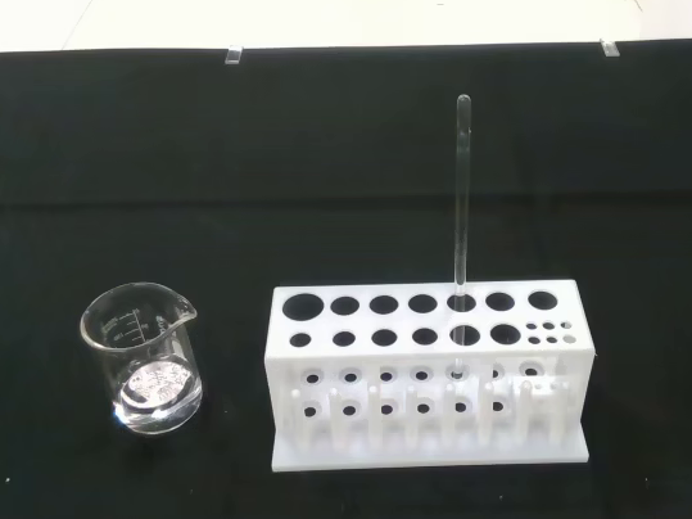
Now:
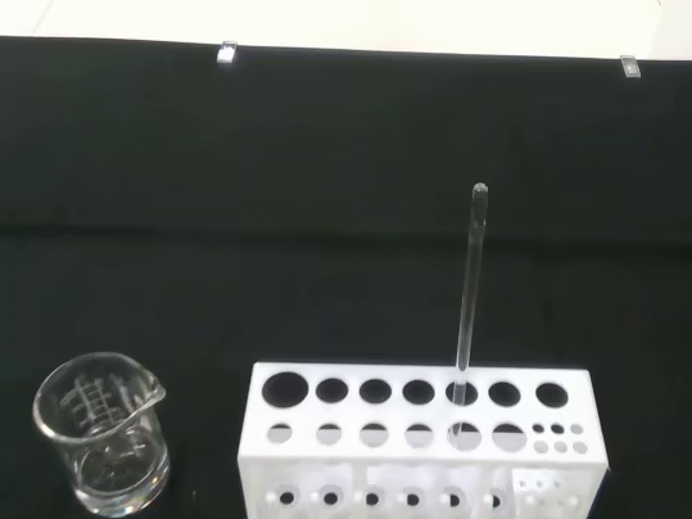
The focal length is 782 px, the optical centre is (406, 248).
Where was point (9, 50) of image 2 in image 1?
[35, 63]
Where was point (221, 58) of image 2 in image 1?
[229, 60]
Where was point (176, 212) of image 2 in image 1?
[195, 188]
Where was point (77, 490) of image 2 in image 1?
[118, 405]
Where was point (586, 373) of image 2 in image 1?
[573, 282]
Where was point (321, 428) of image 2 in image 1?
[337, 335]
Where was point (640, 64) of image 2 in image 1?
[618, 45]
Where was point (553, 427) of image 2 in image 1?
[545, 324]
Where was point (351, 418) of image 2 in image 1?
[363, 326]
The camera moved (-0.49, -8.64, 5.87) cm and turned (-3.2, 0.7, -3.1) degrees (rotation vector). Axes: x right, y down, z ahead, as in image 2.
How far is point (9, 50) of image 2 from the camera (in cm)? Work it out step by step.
In image 1: (35, 63)
Lens distortion: small
With the camera's turn undone = (35, 63) rotated by (3.2, -0.7, 3.1) degrees = (29, -6)
Shift in y = -6 - 50 = -56 px
Pixels from centre = -6 - 248 = -254 px
Depth = (focal length * move down - pixels from centre * move ahead) / shift = (782 * (-8.64) - (-254) * 5.87) / (-56) = (-6756.48 - (-1490.98)) / (-56) = -5265.5 / (-56) = 94.0 cm
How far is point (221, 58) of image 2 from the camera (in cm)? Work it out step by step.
In image 1: (229, 60)
Lens distortion: small
With the camera's turn undone = (229, 60) rotated by (3.2, -0.7, 3.1) degrees = (228, 3)
Shift in y = 3 - 58 = -55 px
Pixels from centre = 3 - 248 = -245 px
Depth = (focal length * move down - pixels from centre * move ahead) / shift = (782 * (-8.64) - (-245) * 5.87) / (-55) = (-6756.48 - (-1438.15)) / (-55) = -5318.33 / (-55) = 96.7 cm
